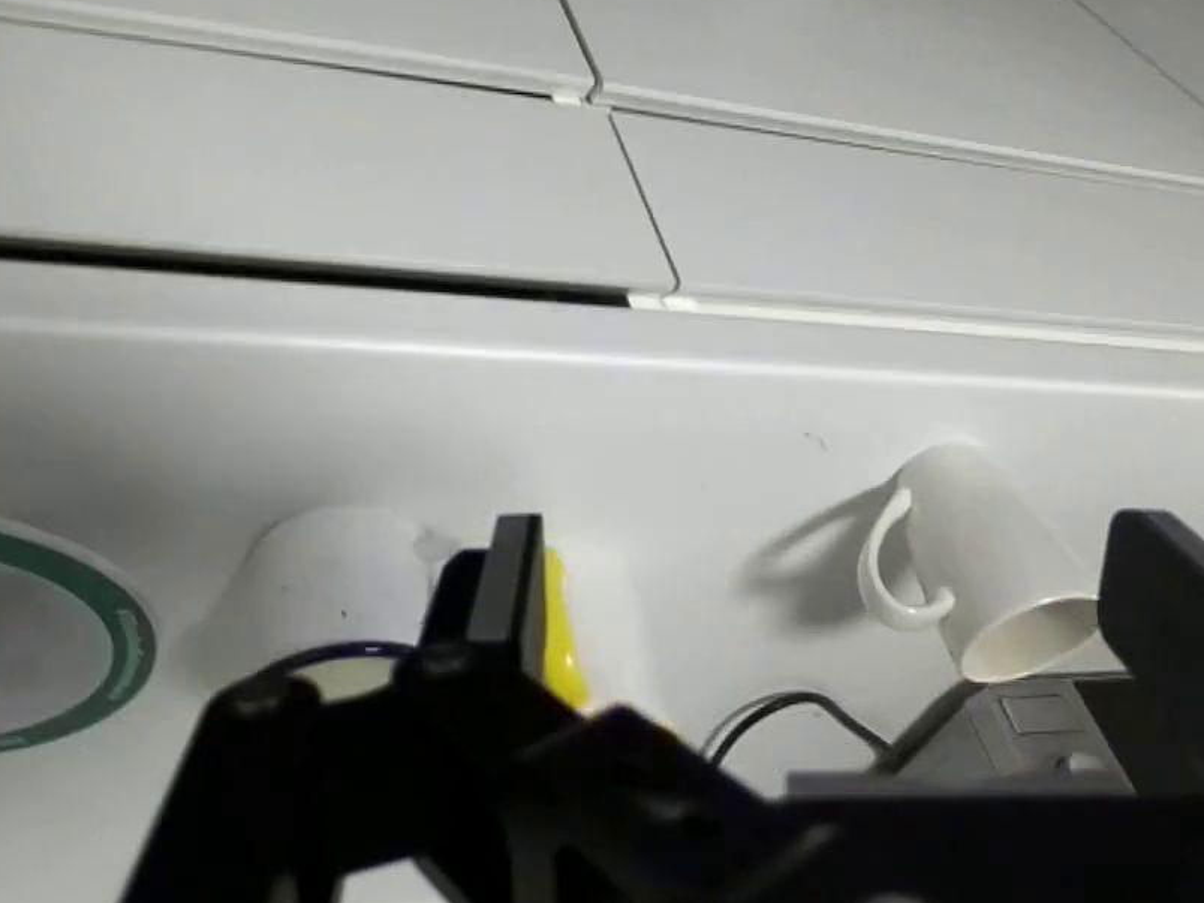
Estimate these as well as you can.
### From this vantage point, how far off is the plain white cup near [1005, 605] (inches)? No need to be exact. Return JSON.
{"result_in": 17}

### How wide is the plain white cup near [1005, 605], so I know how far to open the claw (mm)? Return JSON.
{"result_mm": 105}

